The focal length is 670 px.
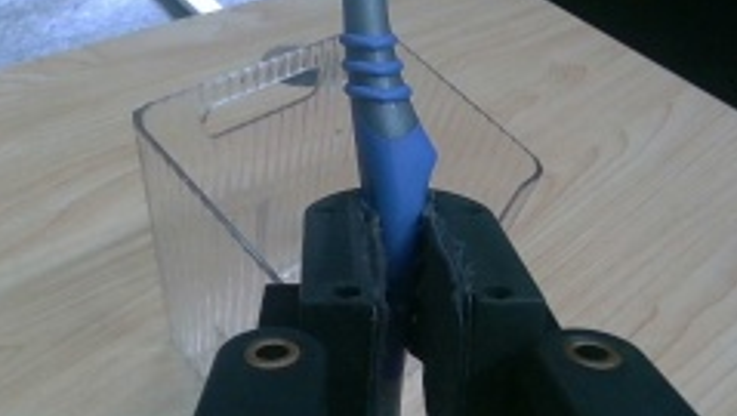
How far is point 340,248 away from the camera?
0.297 ft

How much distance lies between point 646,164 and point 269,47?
257mm

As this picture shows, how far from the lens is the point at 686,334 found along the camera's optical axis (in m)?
0.337

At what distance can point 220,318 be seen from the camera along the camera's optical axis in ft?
0.726

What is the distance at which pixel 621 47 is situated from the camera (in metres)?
0.541

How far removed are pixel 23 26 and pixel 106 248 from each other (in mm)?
1389

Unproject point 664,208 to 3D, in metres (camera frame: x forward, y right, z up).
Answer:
(0.406, 0.174, 0.000)

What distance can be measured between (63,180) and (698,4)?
4.020ft

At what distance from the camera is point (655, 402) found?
0.217 feet

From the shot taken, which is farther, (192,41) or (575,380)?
(192,41)

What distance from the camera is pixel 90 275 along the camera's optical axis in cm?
29.5

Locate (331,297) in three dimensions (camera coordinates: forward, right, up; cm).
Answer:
(7.9, -0.5, -1.1)

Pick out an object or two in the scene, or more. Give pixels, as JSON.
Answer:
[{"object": "clear plastic box", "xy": [186, 189]}]

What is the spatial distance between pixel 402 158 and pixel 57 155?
0.989ft

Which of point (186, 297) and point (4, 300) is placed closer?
point (186, 297)

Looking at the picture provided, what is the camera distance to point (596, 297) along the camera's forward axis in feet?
1.127

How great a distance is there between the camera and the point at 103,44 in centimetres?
42.5

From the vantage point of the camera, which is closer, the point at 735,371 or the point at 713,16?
the point at 735,371
